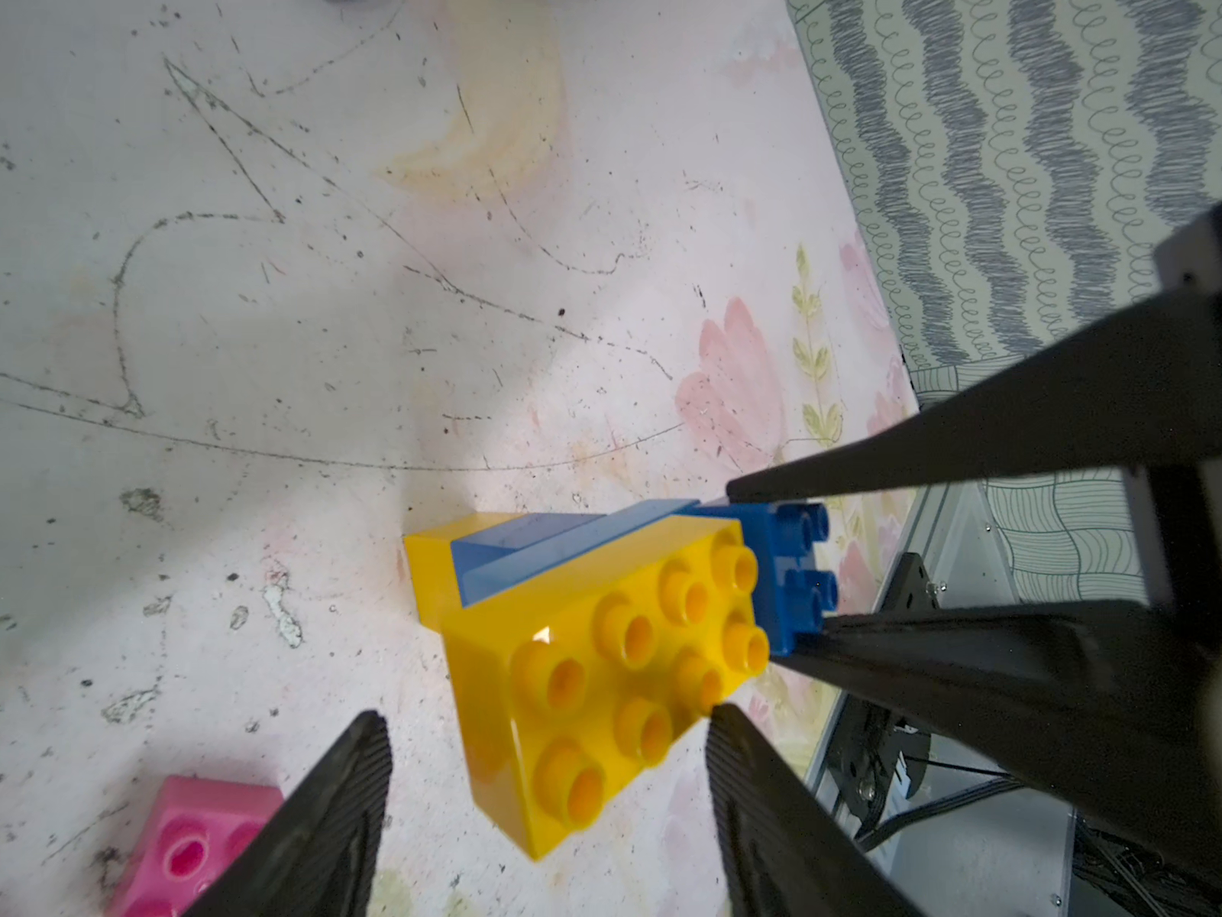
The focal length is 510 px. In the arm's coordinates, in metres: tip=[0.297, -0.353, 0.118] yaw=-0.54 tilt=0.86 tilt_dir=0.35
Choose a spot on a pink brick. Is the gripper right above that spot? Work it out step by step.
Pink brick: at (205, 819)
Where the gripper would land: (550, 737)
Error right in the picture ≈ -0.046 m
Error up in the picture ≈ -0.032 m
Picture right, in the arm's axes = (cos(yaw), sin(yaw)) = (cos(-0.54), sin(-0.54)) = (0.858, -0.514)
Picture up, in the arm's axes = (-sin(yaw), cos(yaw)) = (0.514, 0.858)
Move = error right * picture right + error up * picture up = -0.046 * (0.858, -0.514) + (-0.032) * (0.514, 0.858) = (-0.056, -0.004) m
Target = tip + move = (0.297, -0.353) + (-0.056, -0.004) = (0.241, -0.357) m
Length of the move = sqrt((-0.056)^2 + (-0.004)^2) = 0.056 m
Lined up (within 0.02 m)? 0.056 >= 0.02, so no
